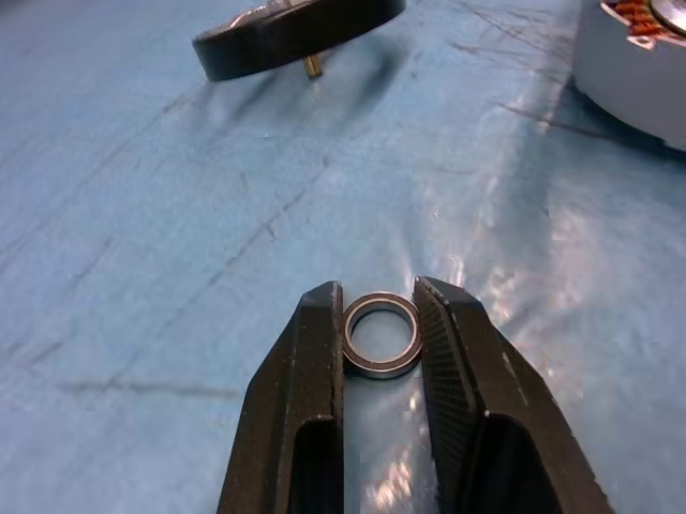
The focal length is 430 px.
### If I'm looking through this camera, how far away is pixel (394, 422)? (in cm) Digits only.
8.8

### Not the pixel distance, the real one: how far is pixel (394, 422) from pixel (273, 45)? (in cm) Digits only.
11.6

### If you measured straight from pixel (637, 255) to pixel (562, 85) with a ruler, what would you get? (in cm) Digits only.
7.3

